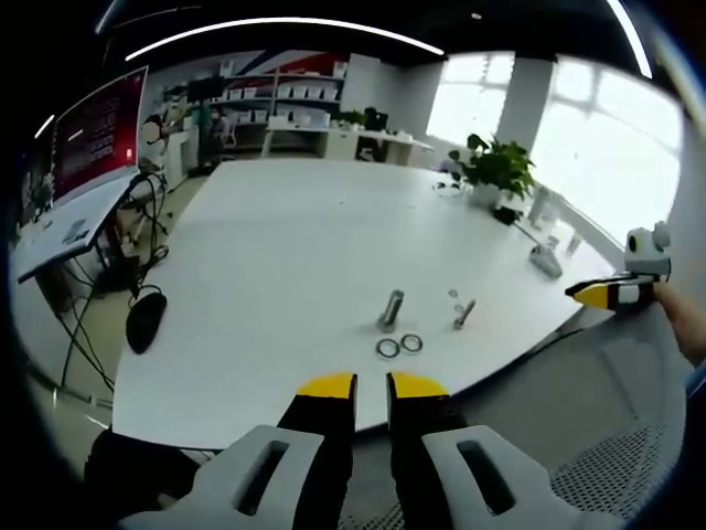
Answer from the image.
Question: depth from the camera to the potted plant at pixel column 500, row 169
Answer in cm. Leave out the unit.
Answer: 84.6

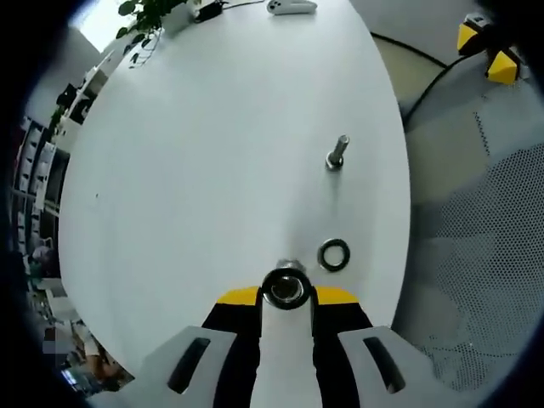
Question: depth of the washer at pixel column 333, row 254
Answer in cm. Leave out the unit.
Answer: 18.6

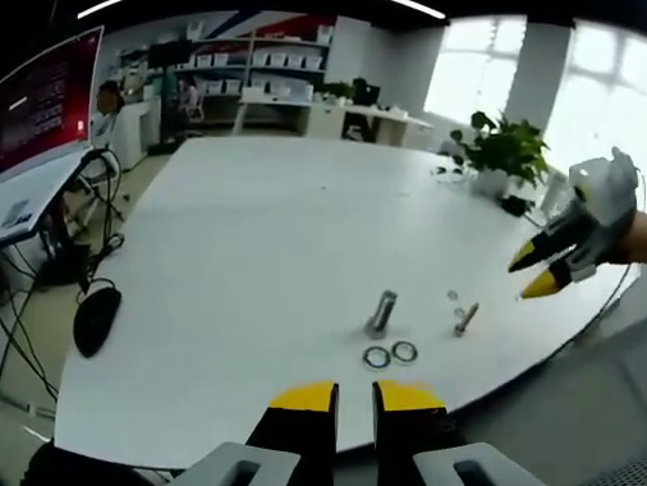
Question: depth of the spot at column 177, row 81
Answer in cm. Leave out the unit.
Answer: 313.6

